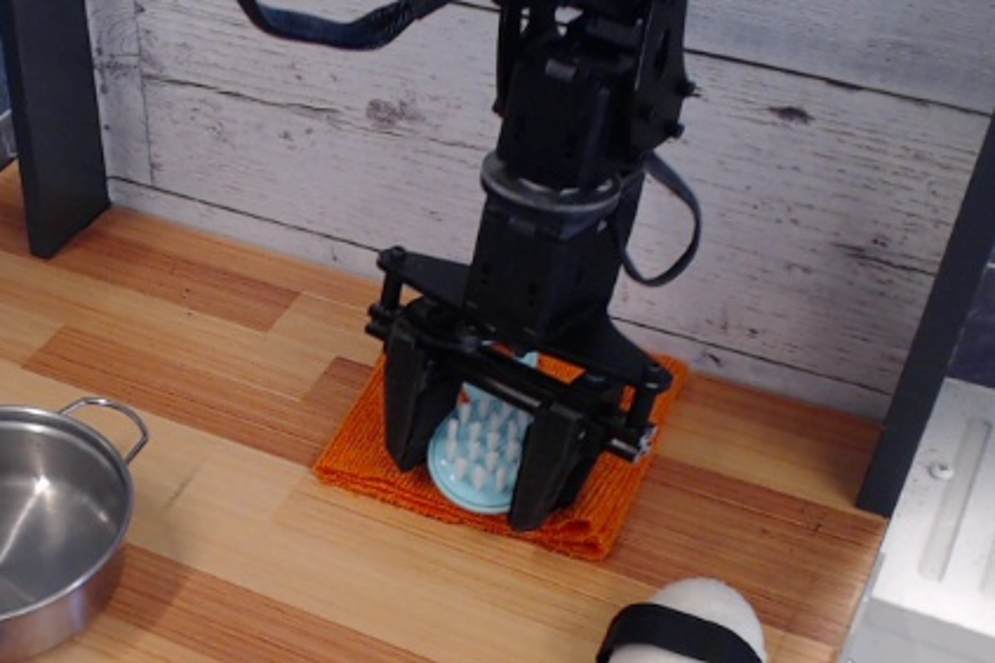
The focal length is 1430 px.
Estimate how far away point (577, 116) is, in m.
0.384
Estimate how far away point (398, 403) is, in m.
0.463
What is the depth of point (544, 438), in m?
0.431
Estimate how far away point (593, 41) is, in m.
0.401
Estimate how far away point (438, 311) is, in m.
0.453
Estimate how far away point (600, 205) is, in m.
0.397
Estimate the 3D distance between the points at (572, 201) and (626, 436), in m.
0.072
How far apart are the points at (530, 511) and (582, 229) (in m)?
0.090
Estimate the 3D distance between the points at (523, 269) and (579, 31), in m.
0.068
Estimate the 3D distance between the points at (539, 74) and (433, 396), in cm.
11.8
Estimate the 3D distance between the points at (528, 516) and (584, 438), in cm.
3.4
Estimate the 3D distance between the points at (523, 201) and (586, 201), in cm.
1.8
